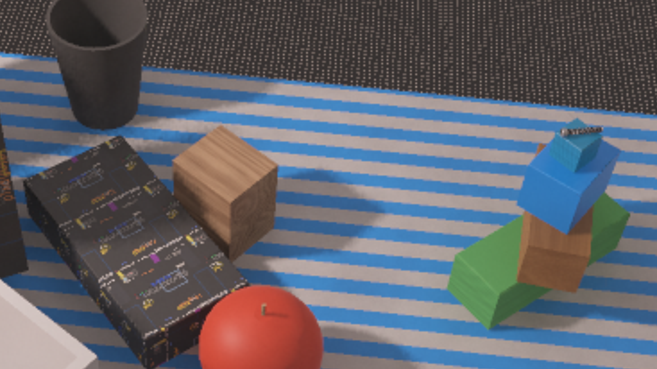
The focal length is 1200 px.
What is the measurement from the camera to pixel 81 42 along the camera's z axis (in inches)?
37.61

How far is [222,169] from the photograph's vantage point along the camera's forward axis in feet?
2.78

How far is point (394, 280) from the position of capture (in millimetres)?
882

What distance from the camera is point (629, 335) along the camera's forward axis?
866 millimetres
